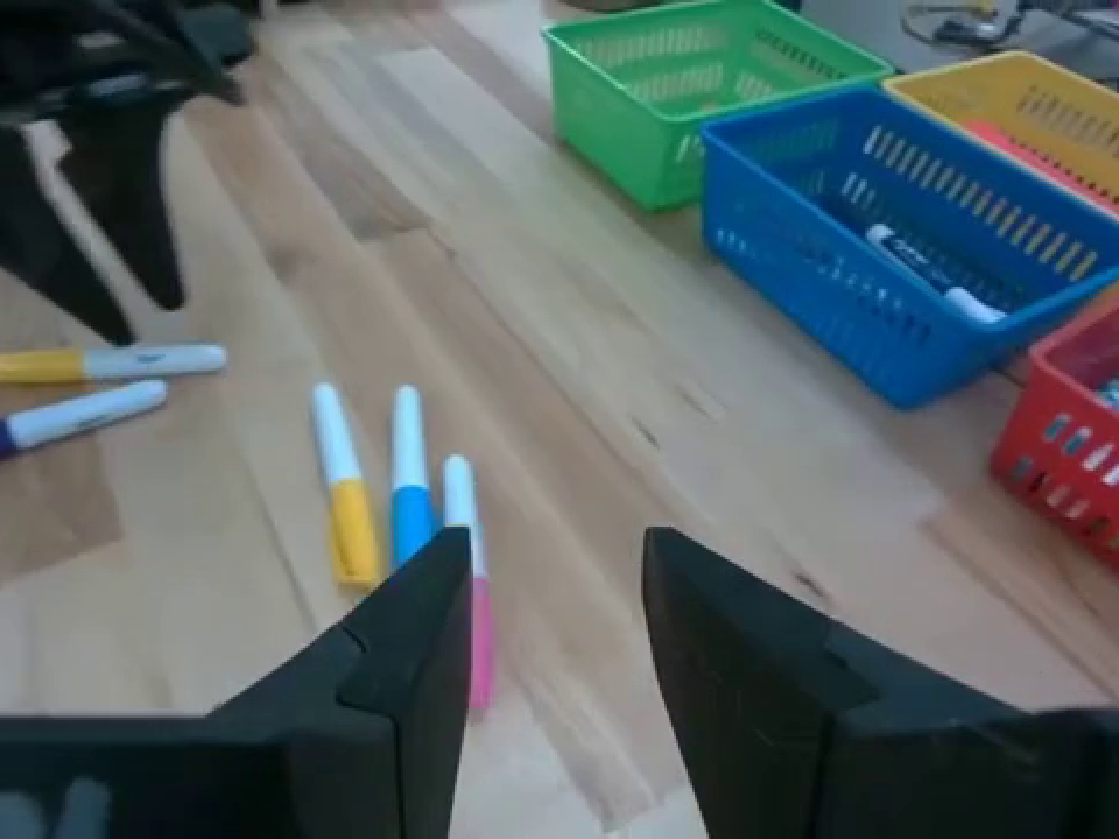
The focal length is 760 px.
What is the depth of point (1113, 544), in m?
0.25
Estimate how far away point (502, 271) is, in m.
0.35
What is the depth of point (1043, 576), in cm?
25.5
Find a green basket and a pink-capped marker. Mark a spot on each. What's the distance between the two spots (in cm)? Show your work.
Green basket: at (660, 68), depth ≈ 44.3 cm
Pink-capped marker: at (460, 488), depth ≈ 25.5 cm
Difference across the image ≈ 25.6 cm
Depth difference = 44.3 - 25.5 = 18.8 cm
Straight-line distance = √(difference across the image² + depth difference²) = √(25.6² + 18.8²) = 31.8 cm
